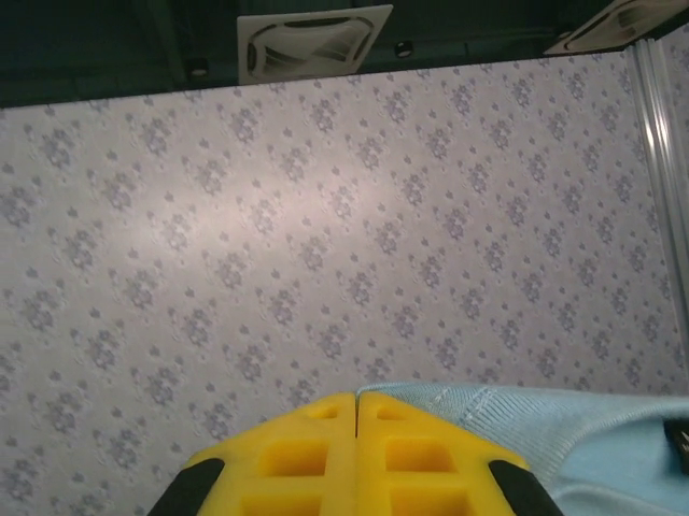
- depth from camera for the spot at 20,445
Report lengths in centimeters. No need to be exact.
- 50 centimeters.
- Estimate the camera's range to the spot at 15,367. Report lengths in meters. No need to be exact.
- 0.50 meters.
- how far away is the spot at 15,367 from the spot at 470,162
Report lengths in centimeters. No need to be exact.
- 68 centimeters.
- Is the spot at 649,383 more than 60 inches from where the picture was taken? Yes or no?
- No.
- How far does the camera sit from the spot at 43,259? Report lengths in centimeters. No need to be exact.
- 51 centimeters.
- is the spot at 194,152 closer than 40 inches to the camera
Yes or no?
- Yes.
